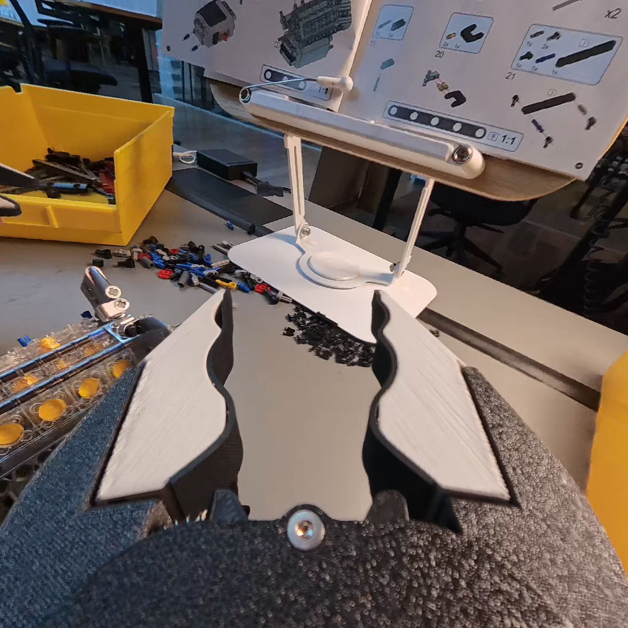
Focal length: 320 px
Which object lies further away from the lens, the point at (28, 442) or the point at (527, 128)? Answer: The point at (527, 128).
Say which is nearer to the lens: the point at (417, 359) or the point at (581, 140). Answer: The point at (417, 359).
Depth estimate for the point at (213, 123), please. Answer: ~4363 millimetres.
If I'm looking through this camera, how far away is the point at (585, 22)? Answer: ~198 millimetres.
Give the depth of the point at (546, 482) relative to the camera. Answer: ~63 millimetres.
